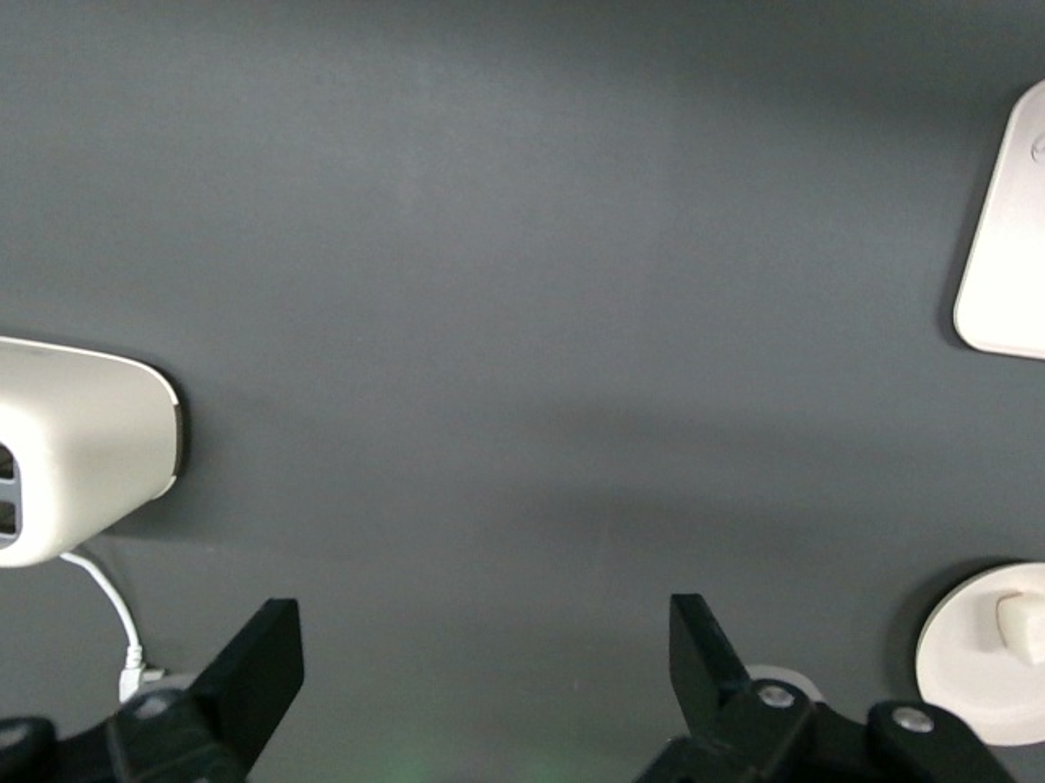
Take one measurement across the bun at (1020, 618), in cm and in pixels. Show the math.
True span ≈ 6.2 cm
Endpoints: (1020, 592), (1020, 659)
Span in pixels = 659 − 592 = 67 px
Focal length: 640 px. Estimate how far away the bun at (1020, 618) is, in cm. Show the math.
Depth = focal length × true span ÷ span in pixels = 640 × 6.2 ÷ 67 = 59.2 cm
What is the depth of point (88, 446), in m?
0.455
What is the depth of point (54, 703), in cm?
66.5
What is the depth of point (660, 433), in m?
0.582
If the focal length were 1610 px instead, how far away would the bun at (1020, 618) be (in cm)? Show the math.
Depth = focal length × true span ÷ span in pixels = 1610 × 6.2 ÷ 67 = 149.0 cm
